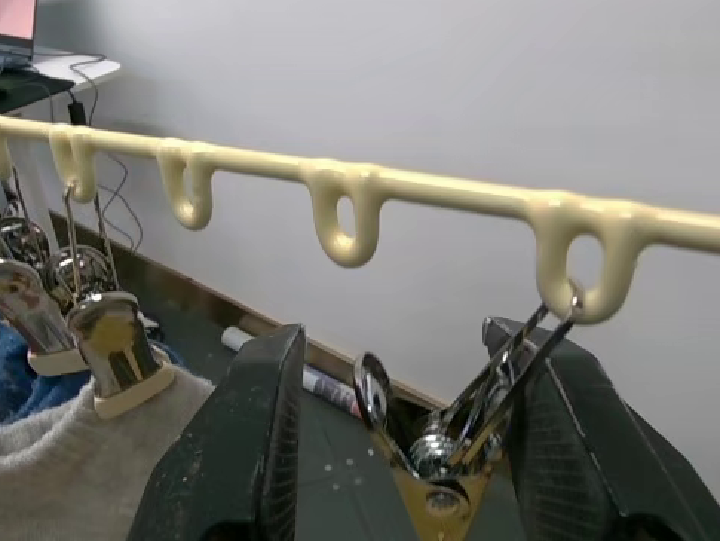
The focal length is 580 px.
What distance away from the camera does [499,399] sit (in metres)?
0.08

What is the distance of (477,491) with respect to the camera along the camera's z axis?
83 mm

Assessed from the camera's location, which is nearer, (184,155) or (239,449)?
(239,449)

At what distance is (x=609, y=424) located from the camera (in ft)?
0.23

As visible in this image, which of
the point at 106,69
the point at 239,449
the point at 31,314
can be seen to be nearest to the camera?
the point at 239,449

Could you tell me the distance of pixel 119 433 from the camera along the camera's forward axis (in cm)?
16.9

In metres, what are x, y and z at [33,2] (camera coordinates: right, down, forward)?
(-0.549, -0.451, 0.955)

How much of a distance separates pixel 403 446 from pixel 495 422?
1.4 cm

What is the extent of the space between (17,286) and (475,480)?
0.454 feet

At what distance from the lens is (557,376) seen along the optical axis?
0.08 metres

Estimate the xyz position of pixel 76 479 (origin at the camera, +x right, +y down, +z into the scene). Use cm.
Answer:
(-8.4, 6.2, 16.9)

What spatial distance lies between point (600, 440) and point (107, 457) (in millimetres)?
150

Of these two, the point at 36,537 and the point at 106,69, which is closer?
the point at 36,537

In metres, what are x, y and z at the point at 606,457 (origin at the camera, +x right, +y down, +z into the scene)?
(0.028, 0.021, 0.065)

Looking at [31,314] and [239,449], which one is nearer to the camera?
[239,449]

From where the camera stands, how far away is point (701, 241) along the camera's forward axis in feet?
0.24

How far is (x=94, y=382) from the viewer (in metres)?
0.16

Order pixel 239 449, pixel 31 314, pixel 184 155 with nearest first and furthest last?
pixel 239 449
pixel 184 155
pixel 31 314

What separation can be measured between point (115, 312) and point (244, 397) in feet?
0.30

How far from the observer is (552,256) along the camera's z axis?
8.3 cm

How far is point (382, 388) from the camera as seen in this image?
0.09 m

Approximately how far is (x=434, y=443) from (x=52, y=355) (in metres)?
0.14
